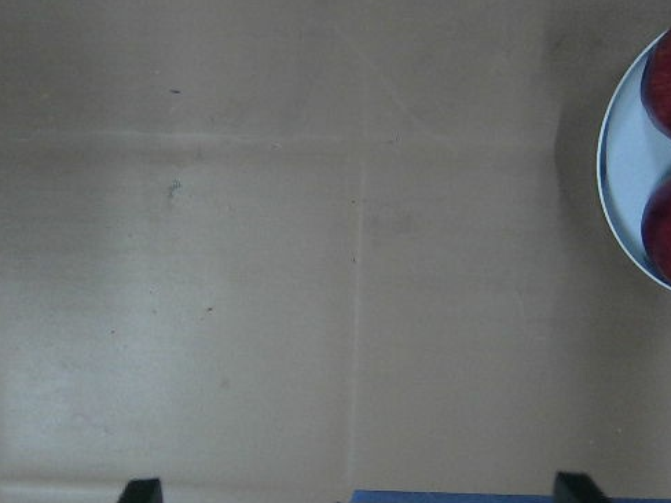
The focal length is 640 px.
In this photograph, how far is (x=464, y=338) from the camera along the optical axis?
42.0cm

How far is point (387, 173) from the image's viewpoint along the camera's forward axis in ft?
1.328

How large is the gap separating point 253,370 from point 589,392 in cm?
22.3

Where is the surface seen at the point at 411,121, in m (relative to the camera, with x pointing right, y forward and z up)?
(0.048, 0.401, 0.081)

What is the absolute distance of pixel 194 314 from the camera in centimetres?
41.4

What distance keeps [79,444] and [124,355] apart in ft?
0.234

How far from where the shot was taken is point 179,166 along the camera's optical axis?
40.1cm

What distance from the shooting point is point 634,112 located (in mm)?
395

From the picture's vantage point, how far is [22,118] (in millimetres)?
395

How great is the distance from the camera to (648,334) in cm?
42.2

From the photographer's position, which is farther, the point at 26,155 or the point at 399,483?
the point at 399,483

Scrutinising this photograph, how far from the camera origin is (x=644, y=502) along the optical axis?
43.7 centimetres

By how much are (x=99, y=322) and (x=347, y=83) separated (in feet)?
0.731

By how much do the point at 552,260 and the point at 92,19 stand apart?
1.070ft

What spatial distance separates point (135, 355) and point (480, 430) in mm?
236

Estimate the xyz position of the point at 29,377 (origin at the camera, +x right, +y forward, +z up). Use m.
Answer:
(-0.205, 0.417, -0.084)

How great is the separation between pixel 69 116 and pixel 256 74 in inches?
4.76

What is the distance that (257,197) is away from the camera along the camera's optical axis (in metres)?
0.405

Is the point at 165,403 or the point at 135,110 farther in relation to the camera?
the point at 165,403

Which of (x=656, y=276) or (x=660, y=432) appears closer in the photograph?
(x=656, y=276)

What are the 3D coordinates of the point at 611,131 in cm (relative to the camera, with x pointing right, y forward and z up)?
(16.9, 39.6, 7.4)
